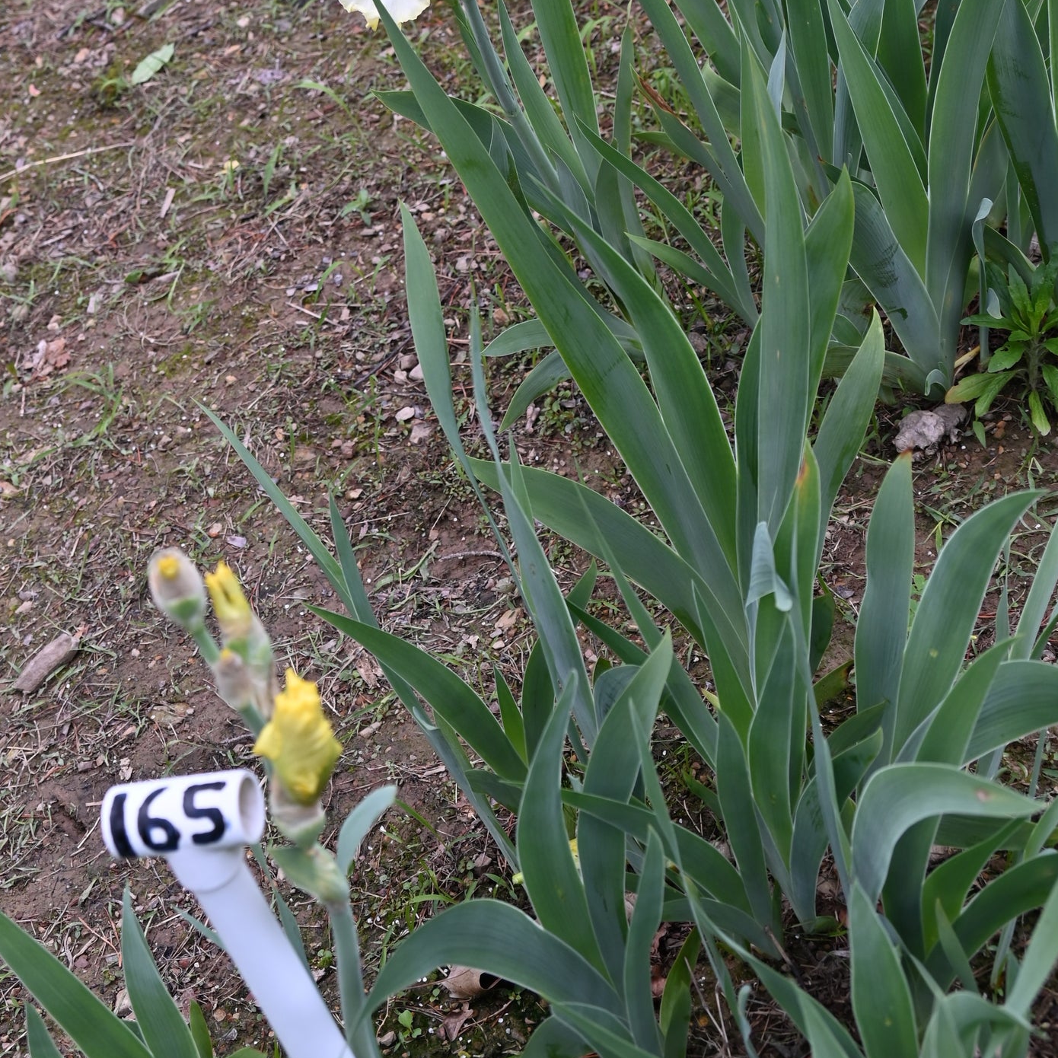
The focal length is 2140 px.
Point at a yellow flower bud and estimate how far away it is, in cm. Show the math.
Pixel: (300, 740)
Edge pixels: (289, 667), (304, 803)
Span in the image = √((304 − 289)² + (803 − 667)²) = 137 px
Real span ≈ 6.5 cm
Distance from the camera = focal length × real span / span in the image = 2140 × 6.5 / 137 = 101.5 cm
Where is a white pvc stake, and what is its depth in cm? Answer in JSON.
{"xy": [275, 980], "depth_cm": 108.9}
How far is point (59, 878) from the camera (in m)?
1.653
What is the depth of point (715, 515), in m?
1.354
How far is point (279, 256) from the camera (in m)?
2.112
